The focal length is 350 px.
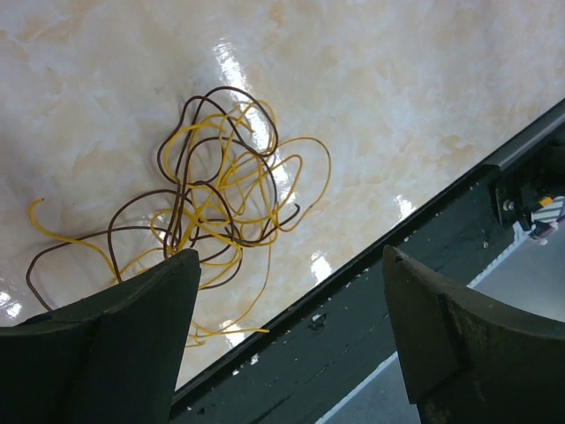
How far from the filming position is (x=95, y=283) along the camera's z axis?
0.718 ft

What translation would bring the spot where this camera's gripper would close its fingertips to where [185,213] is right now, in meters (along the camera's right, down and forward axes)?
(-0.070, -0.019, 0.086)

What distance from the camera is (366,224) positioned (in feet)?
1.040

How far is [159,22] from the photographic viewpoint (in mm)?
200

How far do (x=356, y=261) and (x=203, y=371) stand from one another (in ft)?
0.536

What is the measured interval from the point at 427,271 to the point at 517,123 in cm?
37.1

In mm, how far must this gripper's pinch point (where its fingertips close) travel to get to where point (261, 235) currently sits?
120

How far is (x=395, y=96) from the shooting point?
0.968ft

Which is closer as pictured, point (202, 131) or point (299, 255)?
point (202, 131)

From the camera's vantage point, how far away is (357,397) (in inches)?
14.44

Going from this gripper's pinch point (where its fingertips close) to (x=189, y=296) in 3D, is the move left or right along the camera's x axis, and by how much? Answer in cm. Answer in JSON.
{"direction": "left", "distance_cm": 3.9}

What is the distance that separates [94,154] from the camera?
0.659 ft

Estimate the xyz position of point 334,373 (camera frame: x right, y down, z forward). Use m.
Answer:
(0.046, 0.158, 0.337)

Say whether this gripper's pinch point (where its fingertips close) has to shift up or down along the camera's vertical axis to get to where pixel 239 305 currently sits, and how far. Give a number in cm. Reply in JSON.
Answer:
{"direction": "down", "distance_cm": 5.5}

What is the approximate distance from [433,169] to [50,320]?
33.8 centimetres

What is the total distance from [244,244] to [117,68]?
13.6 centimetres

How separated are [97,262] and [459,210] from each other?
34.6 centimetres

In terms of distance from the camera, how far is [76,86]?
189 mm

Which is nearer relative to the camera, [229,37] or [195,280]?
[195,280]

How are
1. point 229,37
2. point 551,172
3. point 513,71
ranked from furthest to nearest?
point 551,172, point 513,71, point 229,37

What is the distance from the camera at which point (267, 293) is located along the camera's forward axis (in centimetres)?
28.5

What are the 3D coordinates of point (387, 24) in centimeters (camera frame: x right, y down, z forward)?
(8.1, -15.0, 27.3)

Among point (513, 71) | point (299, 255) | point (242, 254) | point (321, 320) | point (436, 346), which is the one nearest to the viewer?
point (436, 346)

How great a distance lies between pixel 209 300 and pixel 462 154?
0.288m

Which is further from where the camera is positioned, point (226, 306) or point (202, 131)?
point (226, 306)

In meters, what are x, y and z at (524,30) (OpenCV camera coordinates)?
(0.246, -0.188, 0.353)

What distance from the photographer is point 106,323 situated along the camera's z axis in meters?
0.076
